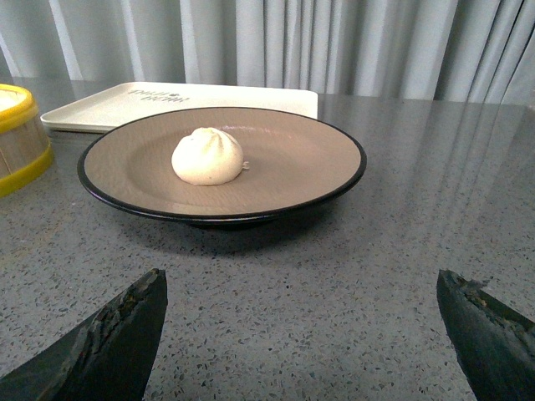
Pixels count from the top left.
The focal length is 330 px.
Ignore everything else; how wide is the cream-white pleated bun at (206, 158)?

I'd estimate 5.5 cm.

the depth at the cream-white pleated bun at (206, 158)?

Close to 25.1 cm.

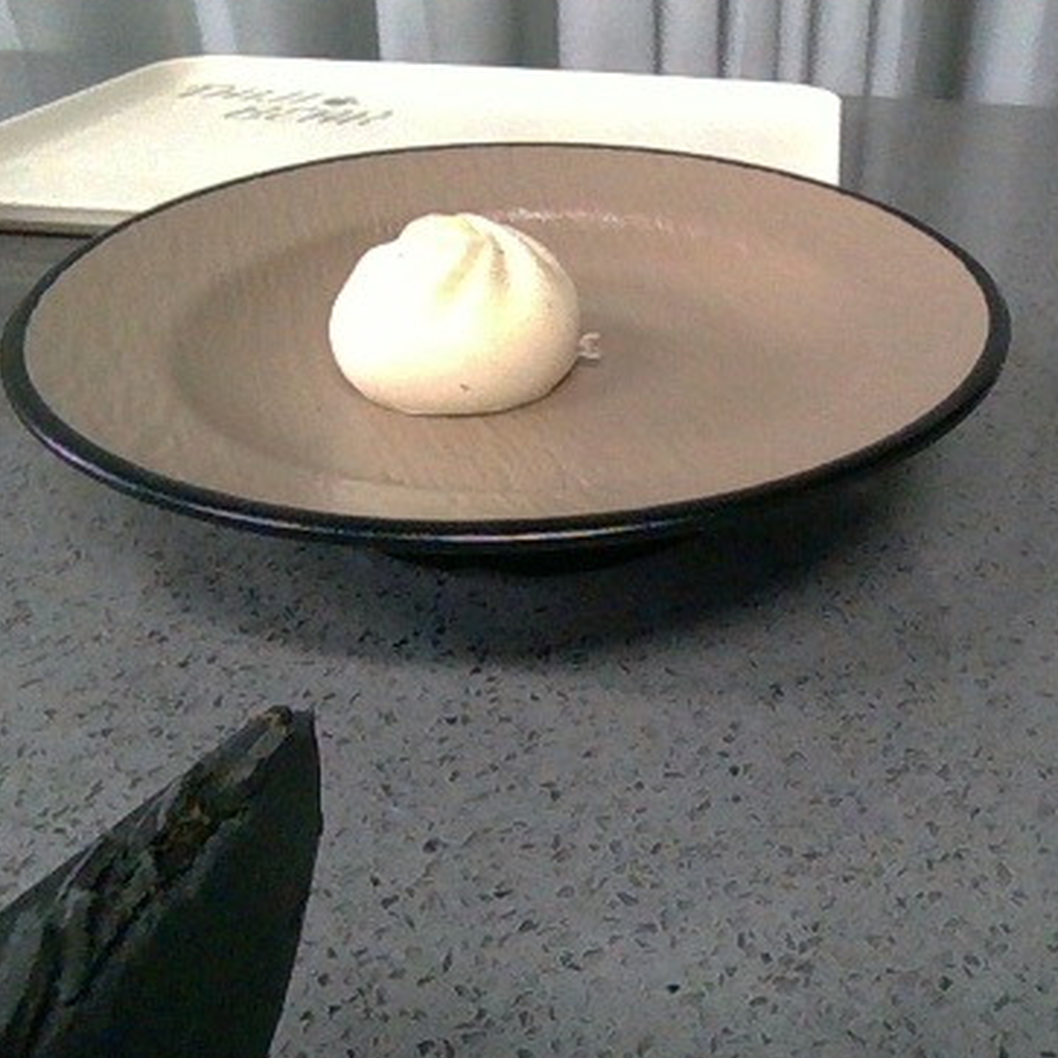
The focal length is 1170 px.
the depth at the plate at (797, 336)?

Close to 29.5 cm.

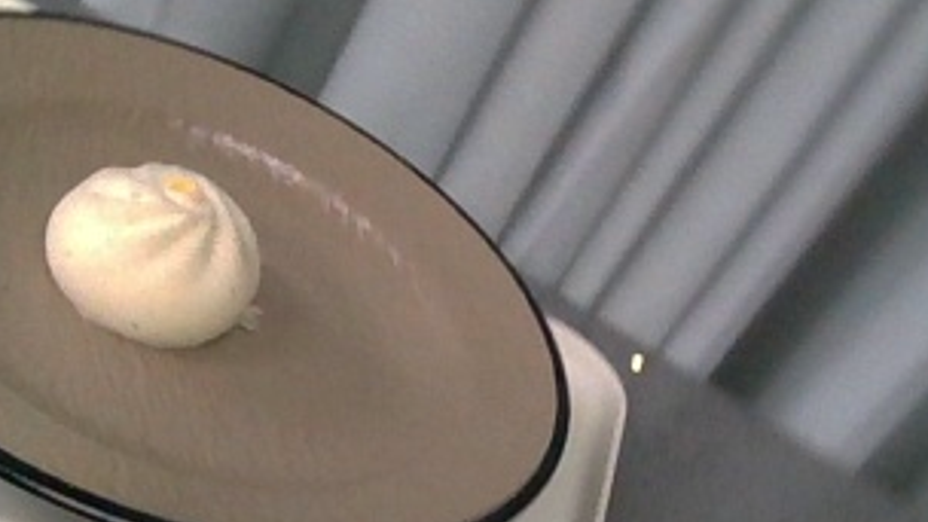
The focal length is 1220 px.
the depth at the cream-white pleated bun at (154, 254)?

Close to 32.2 cm.

